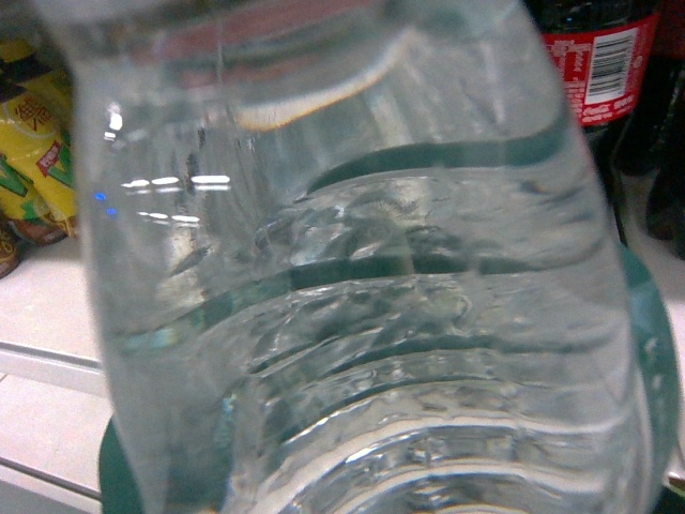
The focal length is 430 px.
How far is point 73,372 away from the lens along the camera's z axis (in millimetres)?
362

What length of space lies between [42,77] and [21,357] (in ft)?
0.940

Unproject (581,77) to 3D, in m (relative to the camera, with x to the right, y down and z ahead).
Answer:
(0.139, -0.113, 0.255)

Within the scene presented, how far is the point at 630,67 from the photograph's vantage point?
0.829ft

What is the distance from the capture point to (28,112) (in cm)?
41.1

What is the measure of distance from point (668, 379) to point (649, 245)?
0.246 metres

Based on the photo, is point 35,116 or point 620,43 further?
point 35,116

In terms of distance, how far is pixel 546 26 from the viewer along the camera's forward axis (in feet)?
0.810

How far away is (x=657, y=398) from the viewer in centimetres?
11.0

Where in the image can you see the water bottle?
(354, 277)

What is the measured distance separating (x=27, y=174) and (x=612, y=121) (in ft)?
1.743

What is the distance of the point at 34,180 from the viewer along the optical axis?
0.446 m

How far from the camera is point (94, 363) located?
35.6 cm

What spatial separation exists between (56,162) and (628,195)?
54.5 centimetres

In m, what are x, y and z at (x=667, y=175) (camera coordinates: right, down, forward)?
(0.217, -0.062, 0.290)

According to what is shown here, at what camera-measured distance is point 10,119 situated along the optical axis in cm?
40.3
